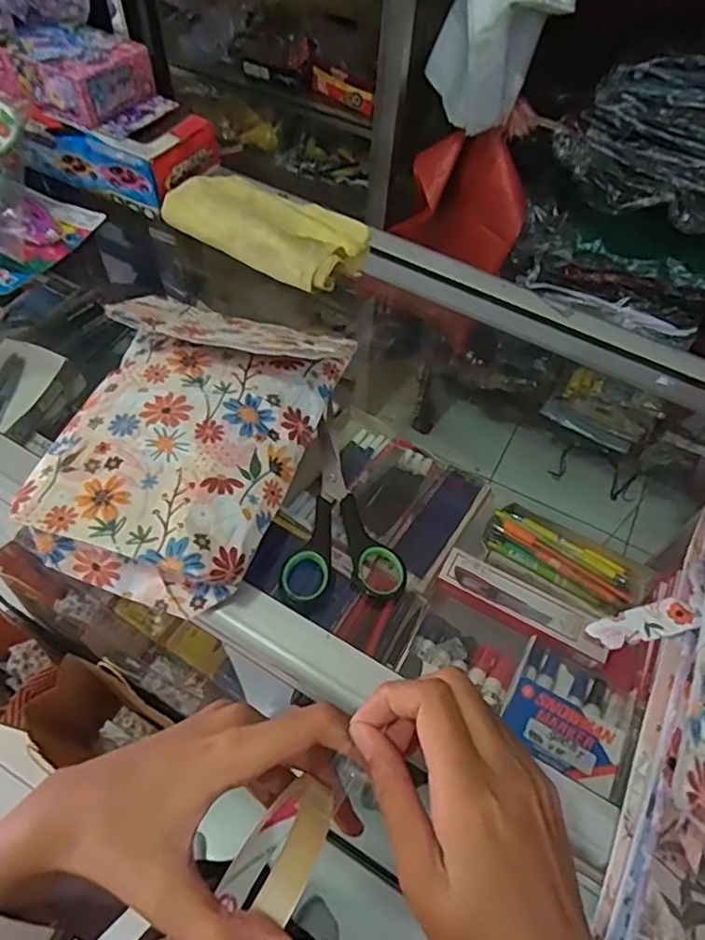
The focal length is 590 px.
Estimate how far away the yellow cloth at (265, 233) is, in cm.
52.9
